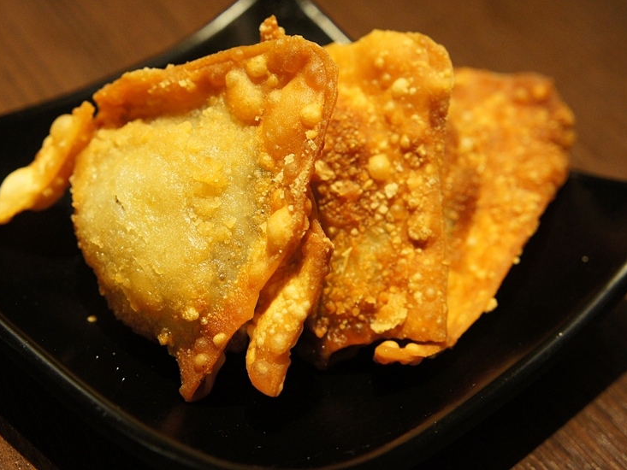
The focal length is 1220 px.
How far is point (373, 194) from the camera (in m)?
0.287
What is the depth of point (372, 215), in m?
0.287
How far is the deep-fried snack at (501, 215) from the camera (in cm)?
31.5
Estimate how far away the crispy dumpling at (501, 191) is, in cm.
31.5
